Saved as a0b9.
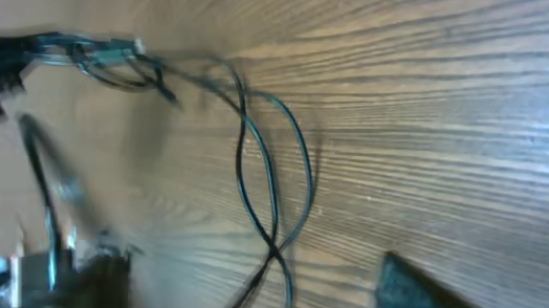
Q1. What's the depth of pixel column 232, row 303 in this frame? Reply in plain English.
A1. Measured from the camera, pixel column 232, row 303 is 33.3 centimetres away.

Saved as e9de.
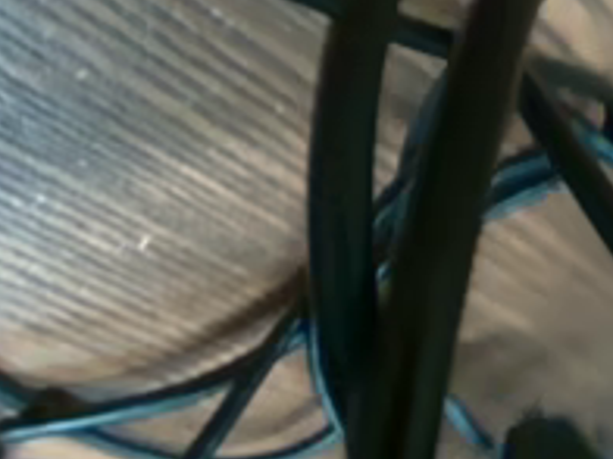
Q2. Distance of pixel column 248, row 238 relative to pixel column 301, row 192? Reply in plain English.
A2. The vector from pixel column 301, row 192 to pixel column 248, row 238 has a length of 1.5 centimetres.

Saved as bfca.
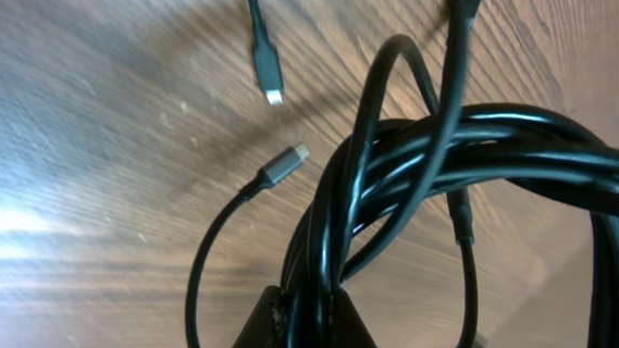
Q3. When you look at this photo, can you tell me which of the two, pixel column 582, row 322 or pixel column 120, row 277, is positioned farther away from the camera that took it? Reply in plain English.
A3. In terms of distance to the camera, between pixel column 582, row 322 and pixel column 120, row 277 the larger belongs to pixel column 582, row 322.

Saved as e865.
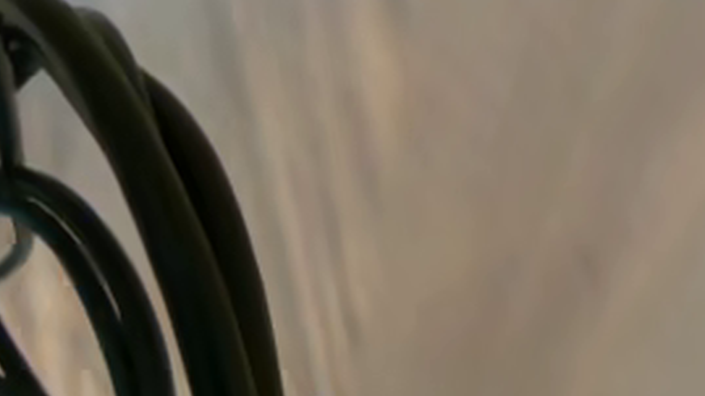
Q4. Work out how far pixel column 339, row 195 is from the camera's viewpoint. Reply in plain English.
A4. The depth at pixel column 339, row 195 is 31.3 centimetres.

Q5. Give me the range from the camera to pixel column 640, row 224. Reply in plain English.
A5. The camera is separated from pixel column 640, row 224 by 50.5 centimetres.

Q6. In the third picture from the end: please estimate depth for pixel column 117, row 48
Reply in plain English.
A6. The estimated depth of pixel column 117, row 48 from the camera is 18.0 centimetres.

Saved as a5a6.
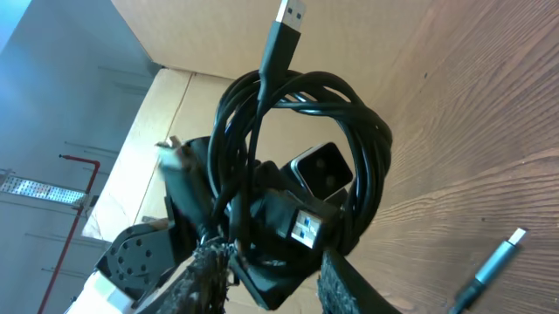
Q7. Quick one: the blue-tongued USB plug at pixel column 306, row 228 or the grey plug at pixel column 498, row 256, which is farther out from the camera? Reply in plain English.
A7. Depth comparison of the grey plug at pixel column 498, row 256 and the blue-tongued USB plug at pixel column 306, row 228: the farther is the grey plug.

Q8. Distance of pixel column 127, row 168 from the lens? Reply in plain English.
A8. The z-distance from the camera to pixel column 127, row 168 is 90.8 centimetres.

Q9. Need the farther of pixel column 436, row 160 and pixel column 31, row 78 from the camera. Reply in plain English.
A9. Of pixel column 436, row 160 and pixel column 31, row 78, the one farther from the camera is pixel column 31, row 78.

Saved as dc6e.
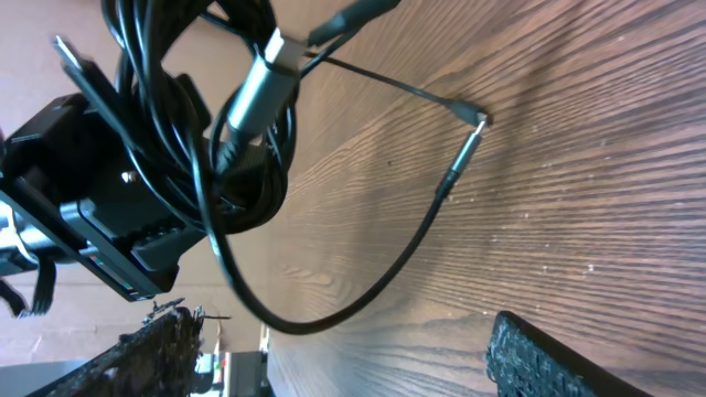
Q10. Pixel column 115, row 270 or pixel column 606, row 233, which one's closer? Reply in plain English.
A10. For pixel column 606, row 233 versus pixel column 115, row 270, closer to the camera is pixel column 606, row 233.

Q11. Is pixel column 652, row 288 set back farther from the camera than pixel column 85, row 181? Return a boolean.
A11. false

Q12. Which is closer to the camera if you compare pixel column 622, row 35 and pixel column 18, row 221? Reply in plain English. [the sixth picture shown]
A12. Pixel column 622, row 35 and pixel column 18, row 221 differ in depth, and the closer of them is pixel column 622, row 35.

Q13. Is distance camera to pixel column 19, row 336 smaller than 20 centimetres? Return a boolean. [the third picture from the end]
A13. false

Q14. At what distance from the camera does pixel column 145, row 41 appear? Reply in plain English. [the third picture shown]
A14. From where the picture was taken, pixel column 145, row 41 is about 14.8 centimetres away.

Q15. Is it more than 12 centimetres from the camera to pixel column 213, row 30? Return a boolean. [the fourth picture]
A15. true

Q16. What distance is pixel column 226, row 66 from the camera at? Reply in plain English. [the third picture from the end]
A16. The range from the camera to pixel column 226, row 66 is 23.5 centimetres.

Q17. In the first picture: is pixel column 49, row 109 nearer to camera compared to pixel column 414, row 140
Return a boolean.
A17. false

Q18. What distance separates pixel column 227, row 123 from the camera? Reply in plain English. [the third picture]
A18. Measured from the camera, pixel column 227, row 123 is 18.7 centimetres away.

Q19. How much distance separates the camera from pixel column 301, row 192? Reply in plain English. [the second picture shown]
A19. The distance between the lens and pixel column 301, row 192 is 20.7 centimetres.

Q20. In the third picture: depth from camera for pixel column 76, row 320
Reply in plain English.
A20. Along the camera's viewing axis, pixel column 76, row 320 is 20.6 centimetres out.

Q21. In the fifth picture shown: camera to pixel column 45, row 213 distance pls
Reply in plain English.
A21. The depth at pixel column 45, row 213 is 258.8 centimetres.

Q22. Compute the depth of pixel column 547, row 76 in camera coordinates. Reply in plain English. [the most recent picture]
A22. The photo places pixel column 547, row 76 at a depth of 17.1 centimetres.

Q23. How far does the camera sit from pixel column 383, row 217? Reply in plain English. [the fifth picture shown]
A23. The depth of pixel column 383, row 217 is 61.7 centimetres.

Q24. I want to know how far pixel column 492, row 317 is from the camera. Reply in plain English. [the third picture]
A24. Looking through the camera, pixel column 492, row 317 is about 71.3 centimetres away.

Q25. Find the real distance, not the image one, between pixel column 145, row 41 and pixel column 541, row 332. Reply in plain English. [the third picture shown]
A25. distance from pixel column 145, row 41 to pixel column 541, row 332 is roughly 95.5 centimetres

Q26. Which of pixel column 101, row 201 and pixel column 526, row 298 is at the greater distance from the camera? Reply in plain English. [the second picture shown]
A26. As for pixel column 101, row 201 and pixel column 526, row 298, the farther away is pixel column 526, row 298.

